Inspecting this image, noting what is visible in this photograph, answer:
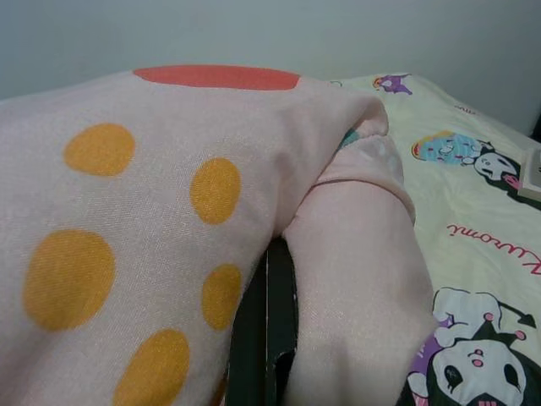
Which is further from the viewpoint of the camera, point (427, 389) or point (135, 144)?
point (427, 389)

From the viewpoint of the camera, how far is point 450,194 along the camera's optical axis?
59.7cm

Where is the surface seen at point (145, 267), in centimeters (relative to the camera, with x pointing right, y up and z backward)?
(-2.4, -1.3, -6.4)

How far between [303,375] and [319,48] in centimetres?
97.8

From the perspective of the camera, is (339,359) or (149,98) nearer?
(339,359)

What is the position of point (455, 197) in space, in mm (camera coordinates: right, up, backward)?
(320, 5, -591)

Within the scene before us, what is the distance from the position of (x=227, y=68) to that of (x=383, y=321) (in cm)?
9.5

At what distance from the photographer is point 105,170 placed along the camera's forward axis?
68 millimetres

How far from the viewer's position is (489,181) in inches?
24.40

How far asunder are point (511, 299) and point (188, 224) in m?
0.493

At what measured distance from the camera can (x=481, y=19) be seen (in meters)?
0.942

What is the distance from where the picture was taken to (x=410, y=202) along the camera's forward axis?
0.108 meters

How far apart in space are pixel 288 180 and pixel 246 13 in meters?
0.890

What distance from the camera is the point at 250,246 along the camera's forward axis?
0.078m

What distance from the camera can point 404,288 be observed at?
7.6 cm

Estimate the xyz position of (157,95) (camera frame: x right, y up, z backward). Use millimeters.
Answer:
(-29, 27, -86)

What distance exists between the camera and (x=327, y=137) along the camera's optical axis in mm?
109

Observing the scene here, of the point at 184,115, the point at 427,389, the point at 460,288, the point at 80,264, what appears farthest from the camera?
the point at 460,288

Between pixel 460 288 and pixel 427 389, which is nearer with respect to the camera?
pixel 427 389

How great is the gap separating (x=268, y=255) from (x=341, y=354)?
3.0cm

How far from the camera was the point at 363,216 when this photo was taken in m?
0.090

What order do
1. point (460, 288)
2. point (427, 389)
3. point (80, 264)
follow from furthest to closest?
1. point (460, 288)
2. point (427, 389)
3. point (80, 264)

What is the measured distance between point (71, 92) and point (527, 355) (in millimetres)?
493
